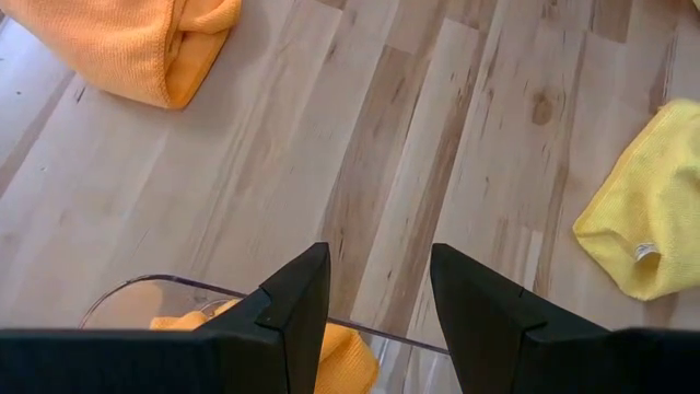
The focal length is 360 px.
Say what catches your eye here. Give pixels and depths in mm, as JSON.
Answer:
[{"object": "yellow towel", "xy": [645, 219], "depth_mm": 280}]

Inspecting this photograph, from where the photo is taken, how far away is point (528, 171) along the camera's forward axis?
0.991 feet

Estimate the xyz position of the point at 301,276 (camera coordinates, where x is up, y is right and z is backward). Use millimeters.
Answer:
(-17, -12, -80)

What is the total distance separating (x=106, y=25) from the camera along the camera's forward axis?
24.3cm

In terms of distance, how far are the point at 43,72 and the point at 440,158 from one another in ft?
1.064

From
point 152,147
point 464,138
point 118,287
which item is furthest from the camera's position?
point 464,138

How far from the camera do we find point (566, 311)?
6.5 centimetres

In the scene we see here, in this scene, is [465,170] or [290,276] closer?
[290,276]

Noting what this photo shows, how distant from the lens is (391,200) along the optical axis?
28.4 centimetres

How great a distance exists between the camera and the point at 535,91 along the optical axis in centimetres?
32.0

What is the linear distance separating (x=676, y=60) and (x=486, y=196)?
9.85 inches

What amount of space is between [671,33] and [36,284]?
591 millimetres

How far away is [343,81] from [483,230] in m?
0.170

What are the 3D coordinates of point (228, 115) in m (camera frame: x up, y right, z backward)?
(0.068, -0.100, -0.285)

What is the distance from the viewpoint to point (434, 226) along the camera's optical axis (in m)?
0.283

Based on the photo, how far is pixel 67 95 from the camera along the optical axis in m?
0.274

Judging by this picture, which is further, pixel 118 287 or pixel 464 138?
pixel 464 138

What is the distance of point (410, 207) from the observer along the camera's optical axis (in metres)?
0.284
